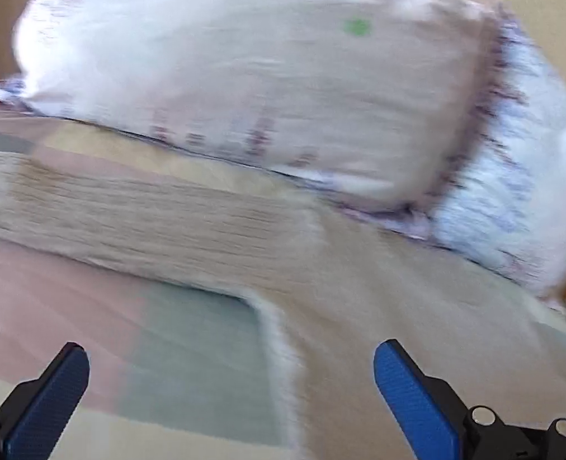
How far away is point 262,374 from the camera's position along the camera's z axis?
0.605 ft

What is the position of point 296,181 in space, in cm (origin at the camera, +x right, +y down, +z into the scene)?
(1.4, -4.9, 34.4)

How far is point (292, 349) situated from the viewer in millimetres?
205

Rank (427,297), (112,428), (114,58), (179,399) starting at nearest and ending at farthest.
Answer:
(112,428) < (179,399) < (114,58) < (427,297)

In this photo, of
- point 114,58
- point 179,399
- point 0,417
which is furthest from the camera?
point 114,58

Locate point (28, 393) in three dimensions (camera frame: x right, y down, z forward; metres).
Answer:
(-0.063, 0.041, 0.061)

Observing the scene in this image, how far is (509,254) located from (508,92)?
0.23 m

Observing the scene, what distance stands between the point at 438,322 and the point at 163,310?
0.856ft

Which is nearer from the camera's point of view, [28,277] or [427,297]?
[28,277]

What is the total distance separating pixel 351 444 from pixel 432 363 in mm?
130

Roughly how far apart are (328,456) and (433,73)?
33.1 centimetres

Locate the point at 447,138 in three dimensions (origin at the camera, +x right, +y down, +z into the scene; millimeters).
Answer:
(184, -101, 340)

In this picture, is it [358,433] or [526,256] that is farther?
[526,256]

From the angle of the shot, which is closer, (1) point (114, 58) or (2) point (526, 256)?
(1) point (114, 58)

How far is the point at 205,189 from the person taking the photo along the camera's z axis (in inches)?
11.93

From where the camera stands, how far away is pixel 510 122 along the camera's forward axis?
0.38 meters

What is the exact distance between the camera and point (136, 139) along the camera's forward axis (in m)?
0.32

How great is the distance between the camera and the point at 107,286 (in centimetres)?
18.7

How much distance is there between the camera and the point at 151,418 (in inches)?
5.31

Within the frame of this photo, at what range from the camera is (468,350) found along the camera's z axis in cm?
29.9

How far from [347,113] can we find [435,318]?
214 mm

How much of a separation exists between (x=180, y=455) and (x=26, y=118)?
0.36 m

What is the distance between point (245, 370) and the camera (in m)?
0.18
